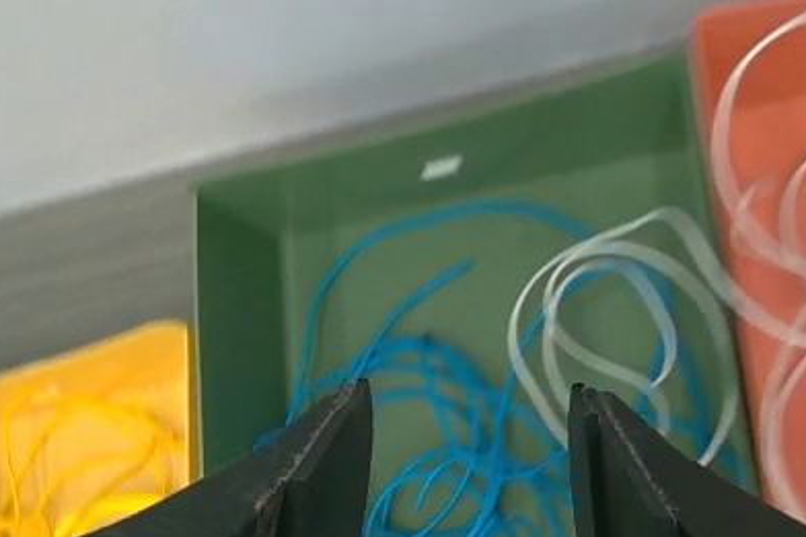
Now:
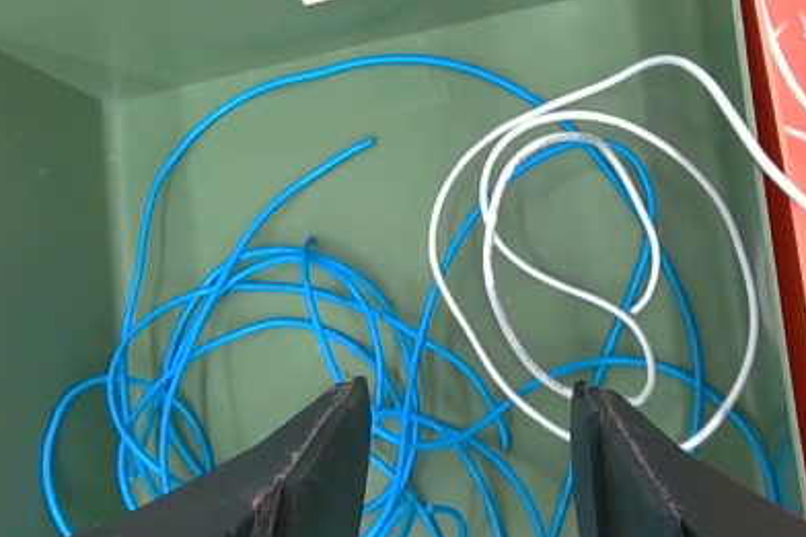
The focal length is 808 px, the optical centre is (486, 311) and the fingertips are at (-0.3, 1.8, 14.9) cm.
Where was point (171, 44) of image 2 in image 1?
[332, 202]
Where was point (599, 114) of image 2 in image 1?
[630, 244]
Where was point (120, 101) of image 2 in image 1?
[291, 237]
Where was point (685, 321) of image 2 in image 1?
[693, 390]
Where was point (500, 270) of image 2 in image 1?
[560, 355]
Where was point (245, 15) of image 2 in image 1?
[382, 182]
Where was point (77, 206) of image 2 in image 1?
[264, 312]
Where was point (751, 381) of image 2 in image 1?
[734, 431]
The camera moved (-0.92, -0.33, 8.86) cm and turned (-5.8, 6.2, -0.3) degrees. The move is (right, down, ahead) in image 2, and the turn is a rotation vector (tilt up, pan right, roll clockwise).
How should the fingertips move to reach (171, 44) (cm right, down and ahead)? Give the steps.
Match in image 1: (332, 202)
Lens distortion: small
With the camera's turn undone = (332, 202) rotated by (5.8, -6.2, 0.3) degrees = (236, 112)
Shift in y = 112 − 44 = 68 px
Pixels from centre = 112 − 311 = -199 px
Depth = (focal length × move down − pixels from centre × move ahead) / shift = (808 × (-0.33) − (-199) × 8.86) / 68 = (-266.64 − (-1763.14)) / 68 = 1496.5 / 68 = 22.0 cm
Right of the camera = (x − centre x) × depth / focal length = (171 − 486) × 22.0 / 808 = -8.6 cm
Down from the camera = (y − centre y) × depth / focal length = (44 − 311) × 22.0 / 808 = -7.3 cm
Offset = (right, down, depth) − fingertips = (-8.6, -7.3, 22.0) − (-0.3, 1.8, 14.9) = (-8.3, -9.1, 7.1) cm
Is that point where the fingertips would close? no
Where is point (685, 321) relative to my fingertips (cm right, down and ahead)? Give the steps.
Match in image 1: (693, 390)
Lens distortion: small
With the camera's turn undone = (693, 390) rotated by (5.8, -6.2, 0.3) degrees = (601, 308)
Shift in x = 601 − 685 = -84 px
Pixels from centre = 601 − 486 = 115 px
Depth = (focal length × move right − pixels from centre × move ahead) / shift = (808 × (-0.92) − 115 × 8.86) / (-84) = (-743.36 − 1018.9) / (-84) = -1762.26 / (-84) = 21.0 cm
Right of the camera = (x − centre x) × depth / focal length = (685 − 486) × 21.0 / 808 = 5.2 cm
Down from the camera = (y − centre y) × depth / focal length = (321 − 311) × 21.0 / 808 = 0.3 cm
Offset = (right, down, depth) − fingertips = (5.2, 0.3, 21.0) − (-0.3, 1.8, 14.9) = (5.5, -1.5, 6.1) cm
Is that point where the fingertips would close? no
